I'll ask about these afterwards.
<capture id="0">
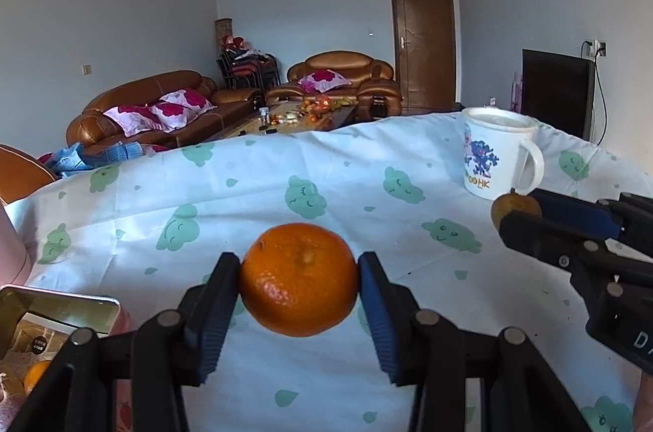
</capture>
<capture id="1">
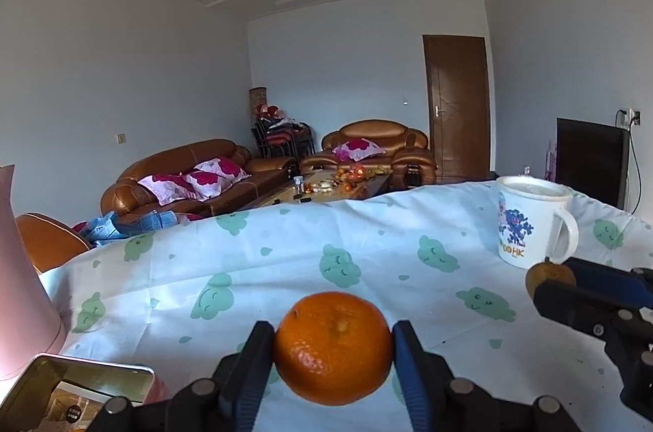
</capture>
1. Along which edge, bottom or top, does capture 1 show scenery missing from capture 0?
Top.
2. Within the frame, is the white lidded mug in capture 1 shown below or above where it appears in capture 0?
Below.
